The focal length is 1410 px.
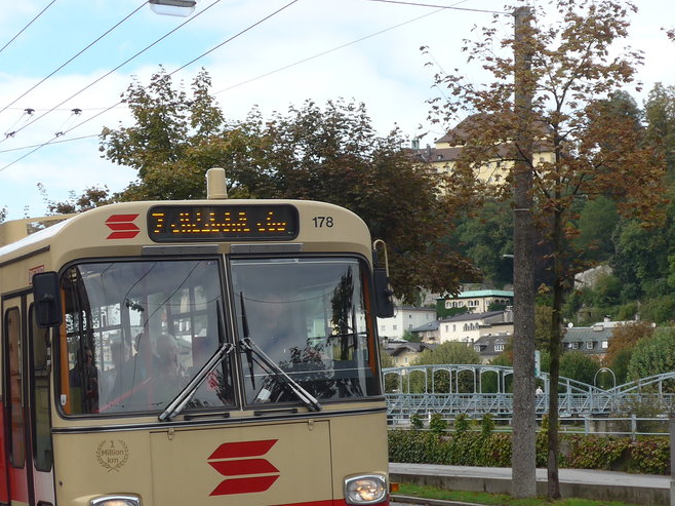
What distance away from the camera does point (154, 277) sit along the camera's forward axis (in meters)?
9.71

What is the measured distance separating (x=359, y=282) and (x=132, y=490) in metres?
2.30

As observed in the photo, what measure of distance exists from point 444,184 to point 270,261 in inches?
520

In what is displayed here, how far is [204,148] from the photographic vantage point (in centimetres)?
3132

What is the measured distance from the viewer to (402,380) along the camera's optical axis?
2093 inches

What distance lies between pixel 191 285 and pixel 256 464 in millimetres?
1316

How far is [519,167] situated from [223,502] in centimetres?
1342

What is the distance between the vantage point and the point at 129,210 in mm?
9772

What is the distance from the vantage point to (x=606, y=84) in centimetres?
2166

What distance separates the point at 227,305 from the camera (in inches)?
386

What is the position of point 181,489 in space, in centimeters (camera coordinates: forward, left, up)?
(938, 105, -158)

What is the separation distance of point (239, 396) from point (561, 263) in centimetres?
1379

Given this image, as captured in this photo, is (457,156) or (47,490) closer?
(47,490)

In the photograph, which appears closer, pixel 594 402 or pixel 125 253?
pixel 125 253

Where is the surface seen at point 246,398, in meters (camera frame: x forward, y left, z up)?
(9.66, 0.63, -1.00)

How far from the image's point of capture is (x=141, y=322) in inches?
376

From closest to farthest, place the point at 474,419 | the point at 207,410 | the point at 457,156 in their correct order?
1. the point at 207,410
2. the point at 457,156
3. the point at 474,419

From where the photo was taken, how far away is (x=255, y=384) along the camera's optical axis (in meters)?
9.72

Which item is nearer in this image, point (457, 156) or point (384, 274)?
point (384, 274)

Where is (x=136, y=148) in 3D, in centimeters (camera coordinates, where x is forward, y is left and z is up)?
(3290, 469, 245)

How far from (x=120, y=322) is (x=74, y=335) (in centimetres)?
32

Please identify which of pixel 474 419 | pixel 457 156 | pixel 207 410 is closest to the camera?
pixel 207 410

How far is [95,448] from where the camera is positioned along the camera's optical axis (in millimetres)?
9258
